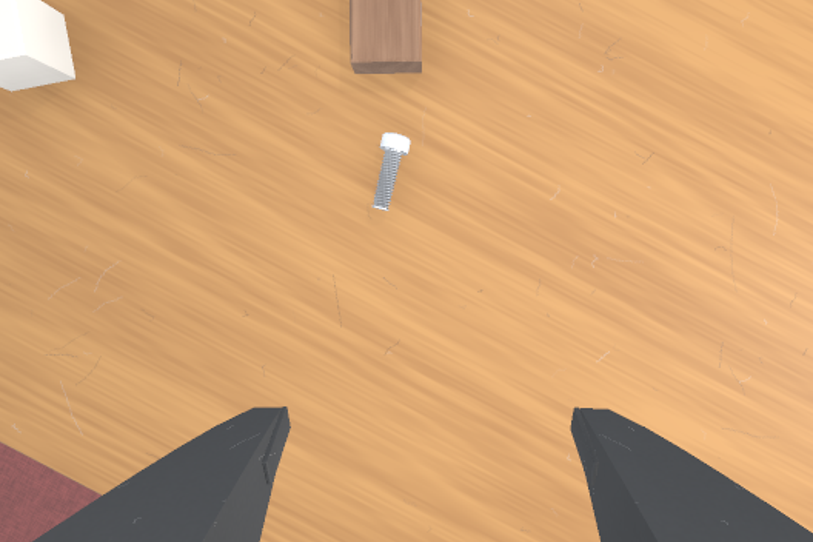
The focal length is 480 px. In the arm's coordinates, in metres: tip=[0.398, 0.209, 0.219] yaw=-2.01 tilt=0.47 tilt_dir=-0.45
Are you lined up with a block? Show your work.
Block: pixel (385, 13)
Spot straight below the gripper: (428, 315)
Error right in the picture ≈ -0.023 m
Error up in the picture ≈ 0.158 m
Picture right, in the arm's axes = (cos(yaw), sin(yaw)) = (cos(-2.01), sin(-2.01)) = (-0.425, -0.905)
Picture up, in the arm's axes = (-sin(yaw), cos(yaw)) = (0.905, -0.425)
Move = error right * picture right + error up * picture up = -0.023 * (-0.425, -0.905) + 0.158 * (0.905, -0.425) = (0.153, -0.046) m
Goal = tip + move = (0.398, 0.209) + (0.153, -0.046) = (0.551, 0.163) m
Distance to move = sqrt(0.153^2 + (-0.046)^2) = 0.160 m
Lined up (within 0.02 m)? 0.160 >= 0.02, so no
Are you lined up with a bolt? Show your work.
Bolt: pixel (390, 167)
Spot straight below the gripper: (428, 315)
Error right in the picture ≈ -0.021 m
Error up in the picture ≈ 0.080 m
Picture right, in the arm's axes = (cos(yaw), sin(yaw)) = (cos(-2.01), sin(-2.01)) = (-0.425, -0.905)
Picture up, in the arm's axes = (-sin(yaw), cos(yaw)) = (0.905, -0.425)
Move = error right * picture right + error up * picture up = -0.021 * (-0.425, -0.905) + 0.080 * (0.905, -0.425) = (0.081, -0.015) m
Goal = tip + move = (0.398, 0.209) + (0.081, -0.015) = (0.479, 0.194) m
Distance to move = sqrt(0.081^2 + (-0.015)^2) = 0.082 m
Lined up (within 0.02 m)? 0.082 >= 0.02, so no
